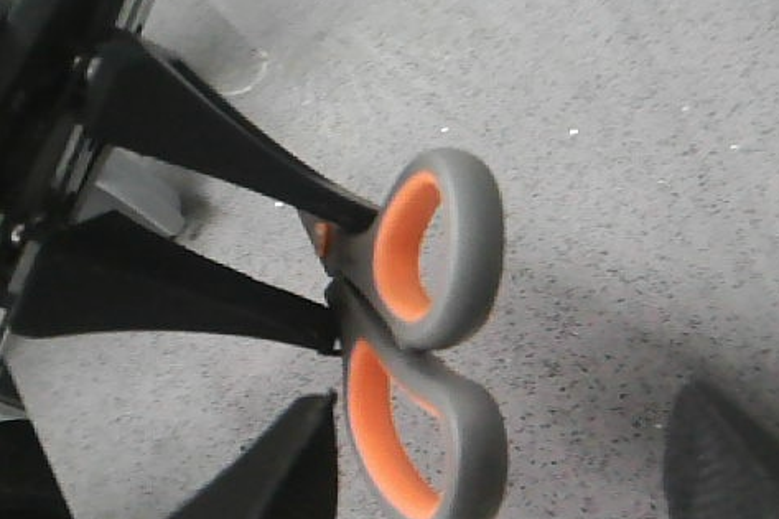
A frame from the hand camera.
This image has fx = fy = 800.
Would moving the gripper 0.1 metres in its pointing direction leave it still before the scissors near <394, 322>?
Nope
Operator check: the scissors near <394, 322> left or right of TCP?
left
